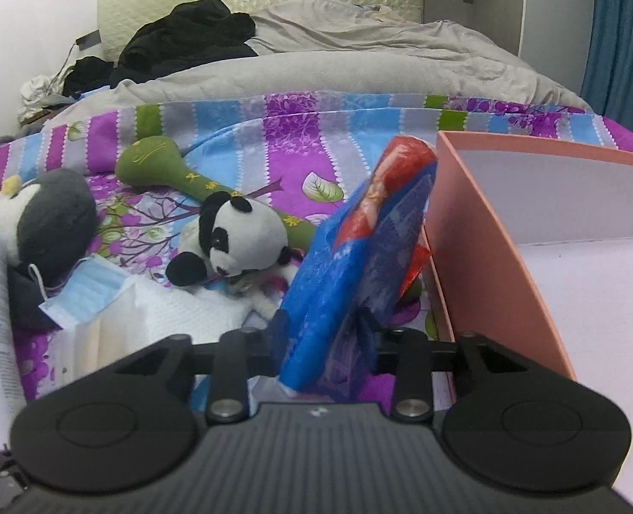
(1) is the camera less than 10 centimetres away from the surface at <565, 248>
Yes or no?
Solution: No.
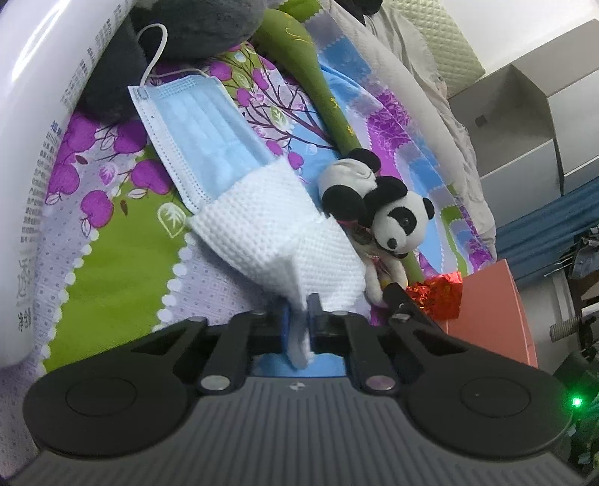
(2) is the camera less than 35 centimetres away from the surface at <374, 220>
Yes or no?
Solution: Yes.
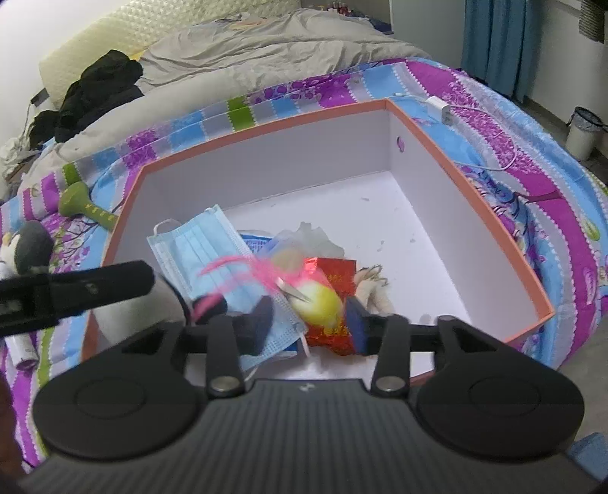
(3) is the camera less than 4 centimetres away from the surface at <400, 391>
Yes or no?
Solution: No.
